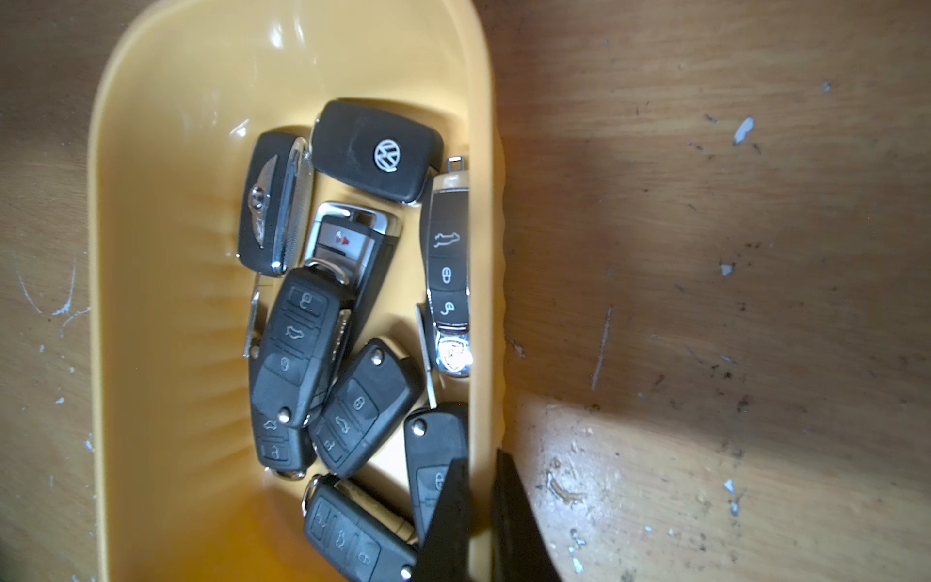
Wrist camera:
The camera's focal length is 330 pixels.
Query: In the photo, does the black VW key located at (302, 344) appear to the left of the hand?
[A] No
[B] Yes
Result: B
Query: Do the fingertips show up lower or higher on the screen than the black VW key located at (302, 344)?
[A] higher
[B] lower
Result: B
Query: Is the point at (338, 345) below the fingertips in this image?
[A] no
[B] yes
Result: A
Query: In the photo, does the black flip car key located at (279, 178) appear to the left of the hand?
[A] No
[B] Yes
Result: B
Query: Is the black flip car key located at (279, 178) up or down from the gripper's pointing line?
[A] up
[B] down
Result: A
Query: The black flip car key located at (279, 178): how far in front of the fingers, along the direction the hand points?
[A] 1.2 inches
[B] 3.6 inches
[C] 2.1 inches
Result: B
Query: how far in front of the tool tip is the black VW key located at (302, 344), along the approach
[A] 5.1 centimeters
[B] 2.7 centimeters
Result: A
